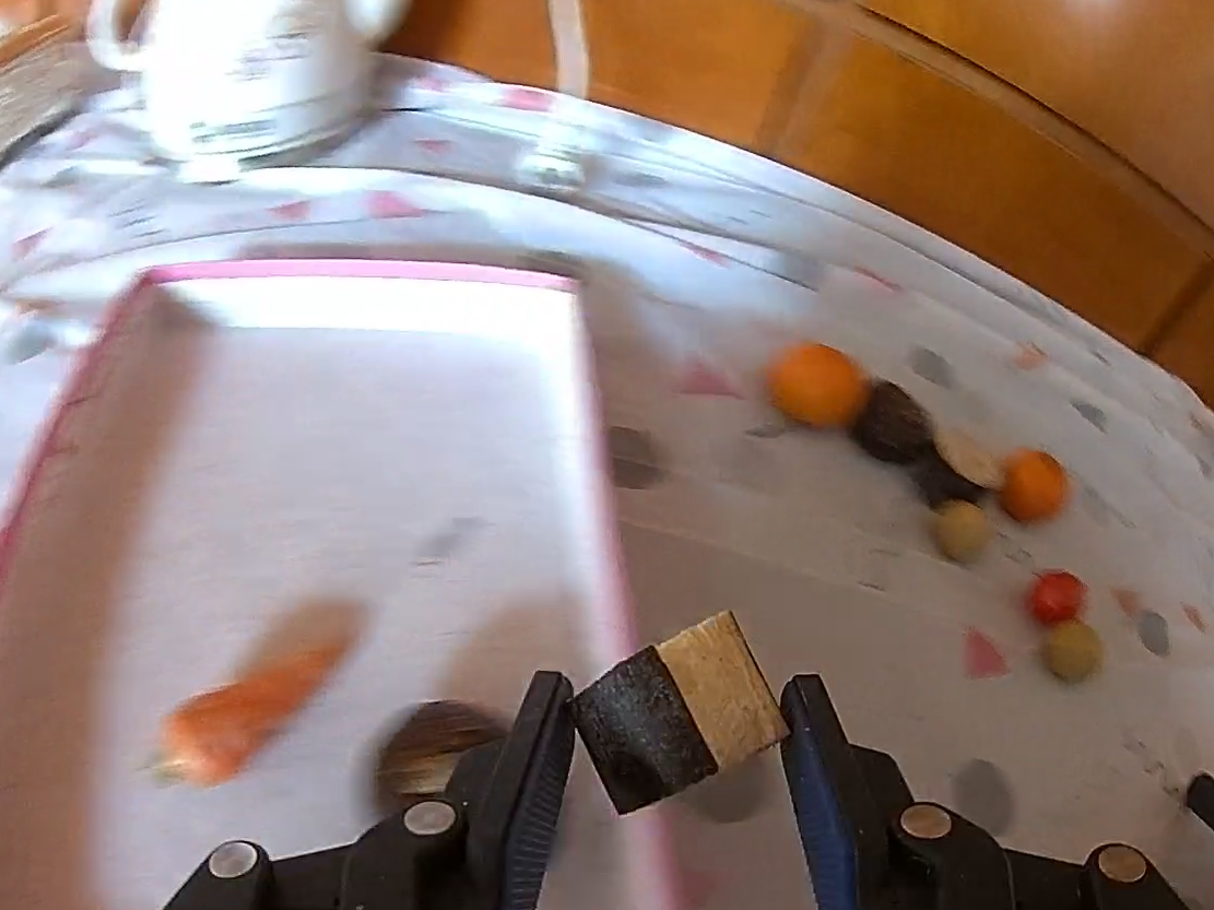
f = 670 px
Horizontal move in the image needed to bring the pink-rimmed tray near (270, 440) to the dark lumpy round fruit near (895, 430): right.
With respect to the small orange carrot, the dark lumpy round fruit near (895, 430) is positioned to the right in the frame.
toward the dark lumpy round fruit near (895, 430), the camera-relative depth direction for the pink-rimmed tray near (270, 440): farther
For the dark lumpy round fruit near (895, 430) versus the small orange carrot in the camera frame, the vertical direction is up.
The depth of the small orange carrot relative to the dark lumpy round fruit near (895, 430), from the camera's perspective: closer.
